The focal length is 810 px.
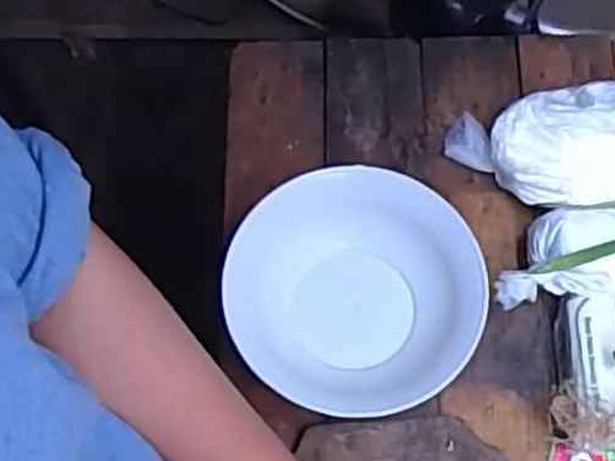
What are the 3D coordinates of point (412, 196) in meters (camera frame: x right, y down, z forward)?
(0.080, -0.025, 0.616)

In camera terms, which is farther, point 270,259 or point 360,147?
point 360,147

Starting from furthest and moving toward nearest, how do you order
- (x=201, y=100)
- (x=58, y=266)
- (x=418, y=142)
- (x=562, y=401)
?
(x=201, y=100)
(x=418, y=142)
(x=562, y=401)
(x=58, y=266)

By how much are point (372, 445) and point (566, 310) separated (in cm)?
18.1

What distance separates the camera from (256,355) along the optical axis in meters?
0.58

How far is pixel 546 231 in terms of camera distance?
607 mm

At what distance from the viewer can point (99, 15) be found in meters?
1.60

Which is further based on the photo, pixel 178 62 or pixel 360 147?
pixel 178 62

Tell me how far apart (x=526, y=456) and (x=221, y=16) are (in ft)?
3.81

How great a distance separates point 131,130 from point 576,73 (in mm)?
820

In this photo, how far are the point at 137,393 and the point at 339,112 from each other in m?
0.34

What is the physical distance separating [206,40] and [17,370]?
4.463 ft

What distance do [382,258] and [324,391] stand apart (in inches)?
5.03

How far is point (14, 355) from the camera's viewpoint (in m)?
0.31

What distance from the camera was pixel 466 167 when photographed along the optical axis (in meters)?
0.69

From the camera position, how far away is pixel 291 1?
148.8cm

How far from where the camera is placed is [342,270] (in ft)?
2.12

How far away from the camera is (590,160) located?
645 millimetres

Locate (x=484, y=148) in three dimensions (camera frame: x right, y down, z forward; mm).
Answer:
(149, -68, 677)

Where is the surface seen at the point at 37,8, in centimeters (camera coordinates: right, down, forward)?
(-50.8, -41.9, 160.4)

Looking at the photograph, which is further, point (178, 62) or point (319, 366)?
point (178, 62)

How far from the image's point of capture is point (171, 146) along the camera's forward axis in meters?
1.36

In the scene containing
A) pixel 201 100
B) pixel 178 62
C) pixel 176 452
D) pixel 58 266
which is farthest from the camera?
pixel 178 62
